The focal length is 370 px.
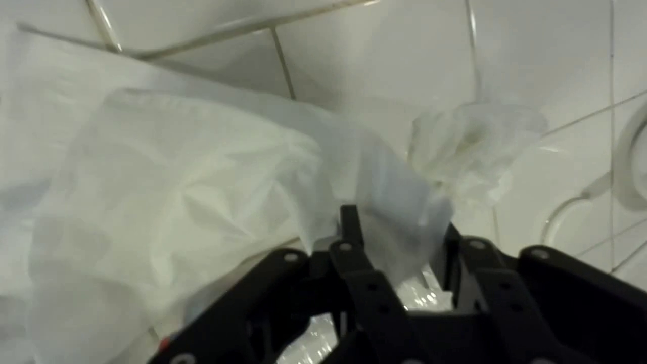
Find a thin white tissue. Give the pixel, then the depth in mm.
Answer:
(151,177), 170 mm

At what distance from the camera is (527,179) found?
0.257m

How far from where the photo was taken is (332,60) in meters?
0.191

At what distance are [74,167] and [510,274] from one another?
0.174 meters

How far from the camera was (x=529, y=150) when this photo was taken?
0.824 feet

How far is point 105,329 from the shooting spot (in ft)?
0.609

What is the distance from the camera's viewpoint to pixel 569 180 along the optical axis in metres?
0.271

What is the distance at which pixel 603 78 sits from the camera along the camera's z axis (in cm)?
25.5

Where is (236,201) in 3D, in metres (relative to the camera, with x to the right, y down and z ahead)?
(-0.044, 0.008, 0.182)

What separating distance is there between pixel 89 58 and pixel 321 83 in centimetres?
10.4

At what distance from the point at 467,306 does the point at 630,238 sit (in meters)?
0.295

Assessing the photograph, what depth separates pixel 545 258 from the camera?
0.117 meters

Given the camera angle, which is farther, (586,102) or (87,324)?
(586,102)

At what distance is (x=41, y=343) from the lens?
176 millimetres

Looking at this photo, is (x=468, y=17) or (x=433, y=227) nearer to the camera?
(x=433, y=227)

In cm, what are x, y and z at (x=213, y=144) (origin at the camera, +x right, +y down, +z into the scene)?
(-5.2, -1.8, 17.1)

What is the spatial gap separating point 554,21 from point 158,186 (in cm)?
24.8

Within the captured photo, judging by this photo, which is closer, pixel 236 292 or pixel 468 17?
pixel 236 292
